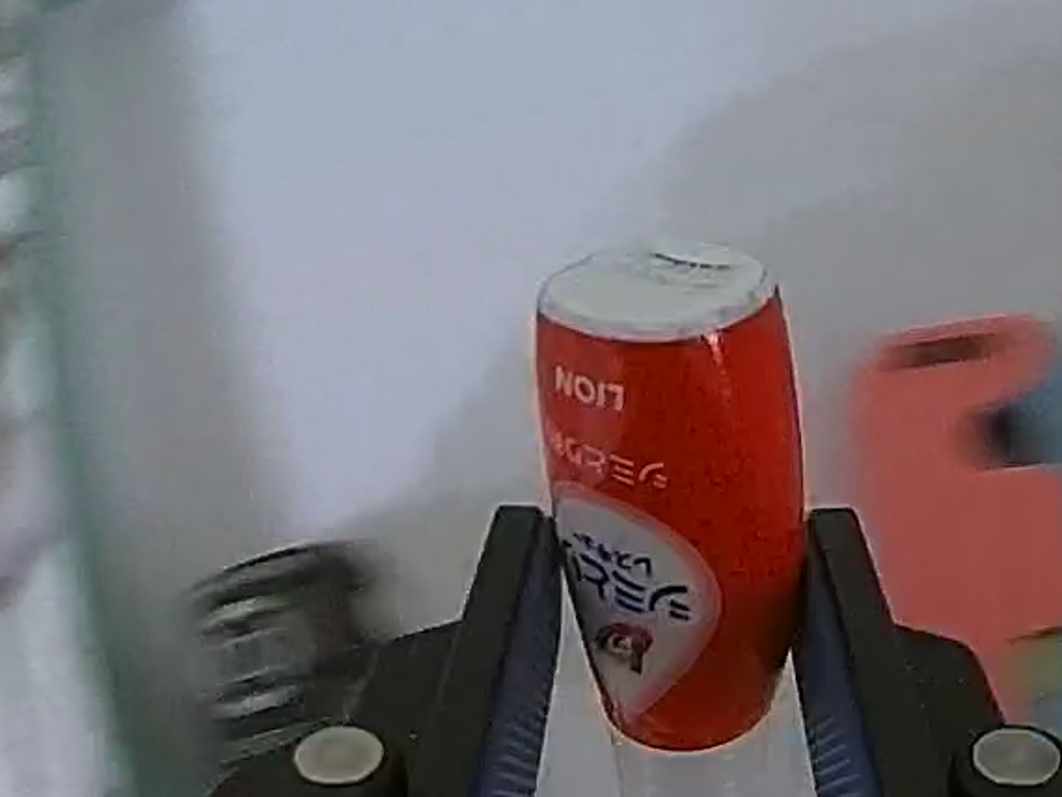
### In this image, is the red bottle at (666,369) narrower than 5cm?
Yes

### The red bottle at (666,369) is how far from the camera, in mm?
It's roughly 100mm from the lens.

